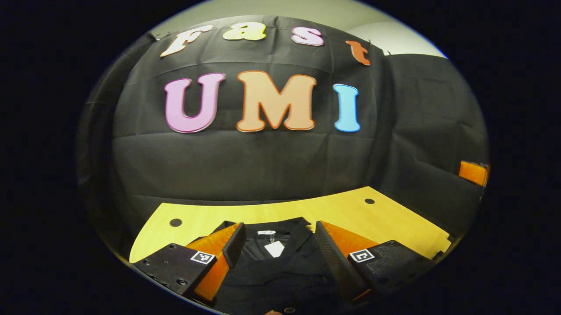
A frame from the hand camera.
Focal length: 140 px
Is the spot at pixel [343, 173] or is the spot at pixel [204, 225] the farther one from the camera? The spot at pixel [343, 173]
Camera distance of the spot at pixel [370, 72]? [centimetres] Approx. 48.3 cm
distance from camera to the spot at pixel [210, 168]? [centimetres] Approx. 51.9 cm
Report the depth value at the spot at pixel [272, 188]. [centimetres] Approx. 61.9 cm
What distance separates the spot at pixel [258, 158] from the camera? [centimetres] Approx. 56.0 cm
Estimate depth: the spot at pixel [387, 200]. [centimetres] Approx. 50.5 cm
